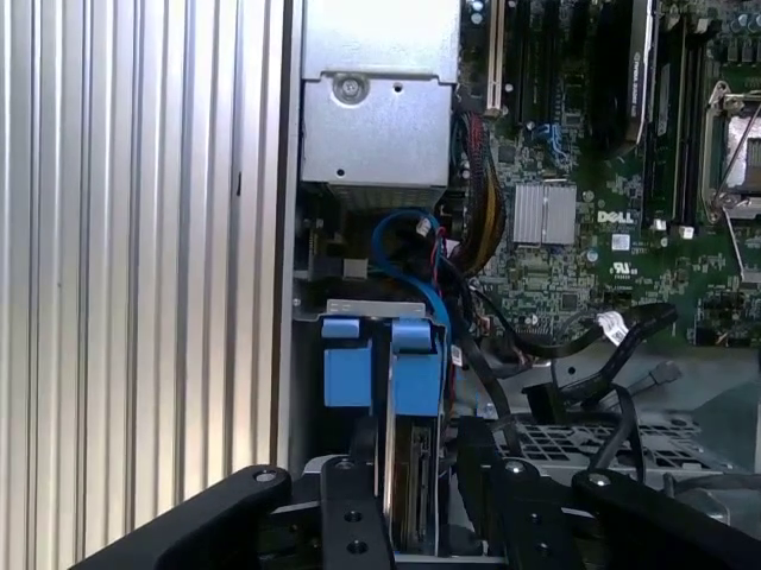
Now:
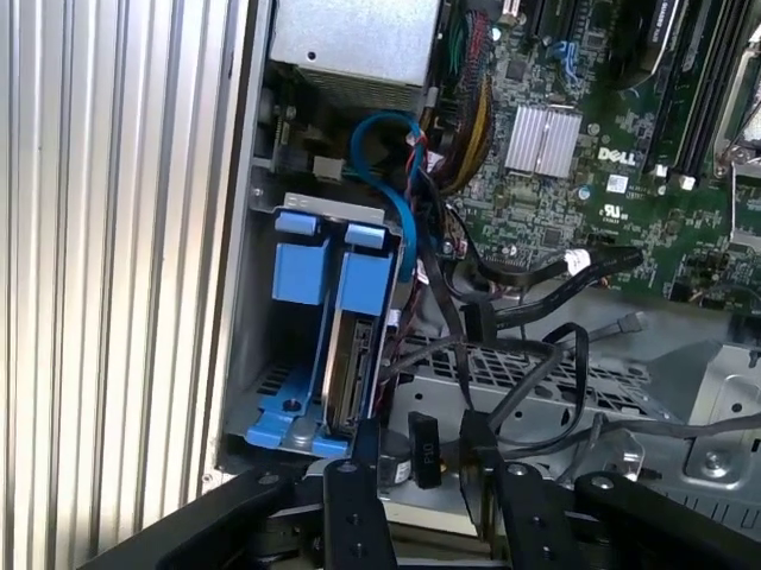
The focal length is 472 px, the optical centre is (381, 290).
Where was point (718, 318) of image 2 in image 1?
[746, 356]
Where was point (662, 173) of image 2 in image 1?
[662, 227]
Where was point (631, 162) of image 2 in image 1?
[629, 220]
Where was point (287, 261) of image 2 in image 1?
[335, 367]
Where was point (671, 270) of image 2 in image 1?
[690, 315]
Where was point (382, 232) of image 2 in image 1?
[427, 325]
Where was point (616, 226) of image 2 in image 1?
[628, 281]
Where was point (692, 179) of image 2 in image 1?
[691, 229]
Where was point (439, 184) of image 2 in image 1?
[461, 268]
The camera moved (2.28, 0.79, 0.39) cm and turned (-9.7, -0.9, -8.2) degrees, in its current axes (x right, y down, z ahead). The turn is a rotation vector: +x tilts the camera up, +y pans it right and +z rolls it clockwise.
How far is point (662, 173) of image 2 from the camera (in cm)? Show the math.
In image 1: (662, 227)
Lens distortion: small
Without the rotation = (662, 227) rotated by (9.7, 0.9, 8.2) degrees = (693, 186)
Parallax in x = 693 - 662 = 31 px
Pixels from centre = 693 - 381 = 312 px
Depth = (focal length × move right - pixels from centre × move ahead) / parallax = (472 × 2.28 - 312 × 0.39) / 31 = (1076.16 - 121.68) / 31 = 954.48 / 31 = 30.8 cm
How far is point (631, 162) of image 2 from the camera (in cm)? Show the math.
In image 1: (629, 220)
Lens distortion: small
Without the rotation = (629, 220) rotated by (9.7, 0.9, 8.2) degrees = (661, 174)
Parallax in x = 661 - 631 = 30 px
Pixels from centre = 661 - 381 = 280 px
Depth = (focal length × move right - pixels from centre × move ahead) / parallax = (472 × 2.28 - 280 × 0.39) / 30 = (1076.16 - 109.2) / 30 = 966.96 / 30 = 32.2 cm
